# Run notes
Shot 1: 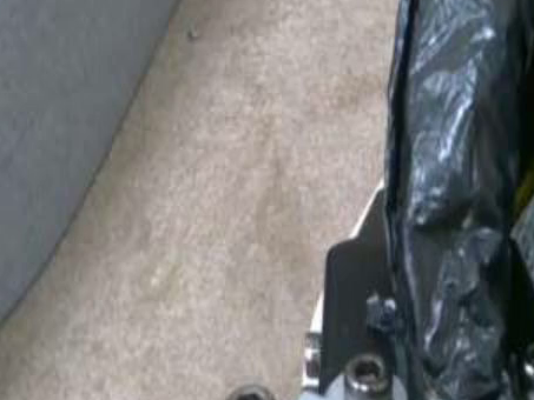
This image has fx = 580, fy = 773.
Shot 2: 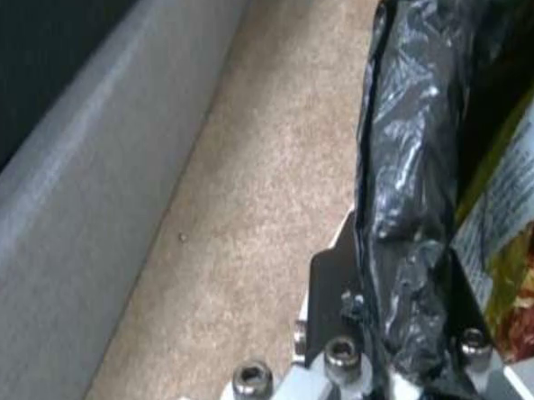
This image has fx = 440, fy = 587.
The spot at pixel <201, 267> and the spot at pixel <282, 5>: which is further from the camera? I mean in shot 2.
The spot at pixel <282, 5>
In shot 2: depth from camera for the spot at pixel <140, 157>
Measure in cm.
52.4cm
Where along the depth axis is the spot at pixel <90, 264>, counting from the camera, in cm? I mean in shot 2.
46.8cm
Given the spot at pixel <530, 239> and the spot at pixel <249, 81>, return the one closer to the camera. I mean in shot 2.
The spot at pixel <530, 239>
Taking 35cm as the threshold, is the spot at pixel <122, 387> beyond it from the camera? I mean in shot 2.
Yes
